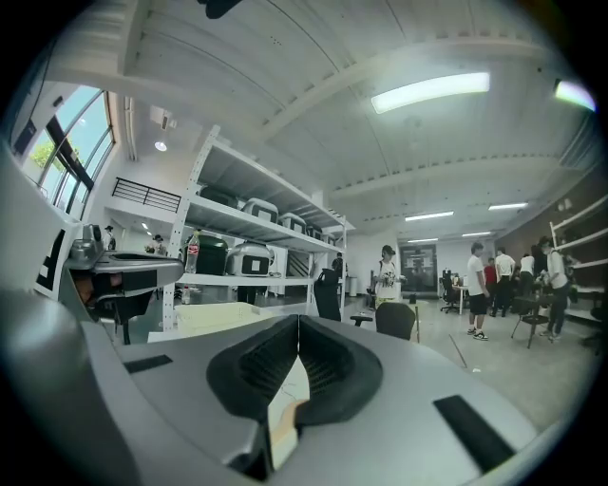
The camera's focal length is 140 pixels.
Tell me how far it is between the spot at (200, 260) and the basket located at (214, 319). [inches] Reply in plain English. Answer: That's roughly 15.1 inches.
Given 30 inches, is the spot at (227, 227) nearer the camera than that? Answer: no
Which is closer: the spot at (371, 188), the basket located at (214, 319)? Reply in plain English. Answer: That's the basket located at (214, 319).
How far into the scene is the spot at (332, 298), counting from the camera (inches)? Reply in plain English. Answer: Depth: 56.1 inches.
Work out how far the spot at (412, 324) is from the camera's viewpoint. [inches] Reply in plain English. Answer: About 44.7 inches.
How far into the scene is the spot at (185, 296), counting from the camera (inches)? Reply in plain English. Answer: It's about 36.0 inches away.
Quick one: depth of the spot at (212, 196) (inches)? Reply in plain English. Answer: Roughly 34.2 inches.
